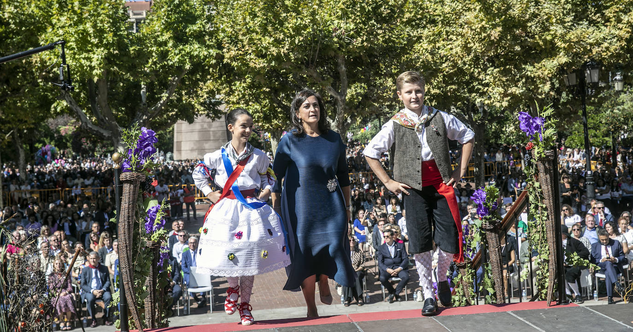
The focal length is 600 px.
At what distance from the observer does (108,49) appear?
19641mm

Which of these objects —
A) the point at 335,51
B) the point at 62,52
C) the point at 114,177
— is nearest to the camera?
the point at 114,177

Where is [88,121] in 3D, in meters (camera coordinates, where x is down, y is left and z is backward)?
(-1.66, 8.47, -22.20)

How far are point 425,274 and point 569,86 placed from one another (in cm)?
1675

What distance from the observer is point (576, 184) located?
62.9 ft

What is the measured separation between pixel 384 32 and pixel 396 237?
807cm

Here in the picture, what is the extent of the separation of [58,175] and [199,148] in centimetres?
1098

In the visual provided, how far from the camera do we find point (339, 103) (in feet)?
59.5

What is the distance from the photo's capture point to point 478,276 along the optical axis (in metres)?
10.5

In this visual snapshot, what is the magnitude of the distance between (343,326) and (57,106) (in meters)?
20.9

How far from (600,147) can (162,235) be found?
111ft

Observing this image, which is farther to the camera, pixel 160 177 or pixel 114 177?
pixel 160 177

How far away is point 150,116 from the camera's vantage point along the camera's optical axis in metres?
24.5

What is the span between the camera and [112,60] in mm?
20312

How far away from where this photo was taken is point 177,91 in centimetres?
2720

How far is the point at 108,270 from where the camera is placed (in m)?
11.2

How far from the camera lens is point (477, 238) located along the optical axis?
220 inches

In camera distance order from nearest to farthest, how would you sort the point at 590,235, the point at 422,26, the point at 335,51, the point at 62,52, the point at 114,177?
the point at 114,177
the point at 590,235
the point at 62,52
the point at 335,51
the point at 422,26

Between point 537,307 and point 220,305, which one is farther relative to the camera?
point 220,305

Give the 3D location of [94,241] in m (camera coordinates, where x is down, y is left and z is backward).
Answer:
(1.60, 4.73, -12.73)

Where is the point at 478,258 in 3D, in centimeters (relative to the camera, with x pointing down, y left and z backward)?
(100, -175, -642)

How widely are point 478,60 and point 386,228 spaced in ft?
32.8

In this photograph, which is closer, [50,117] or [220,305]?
[220,305]
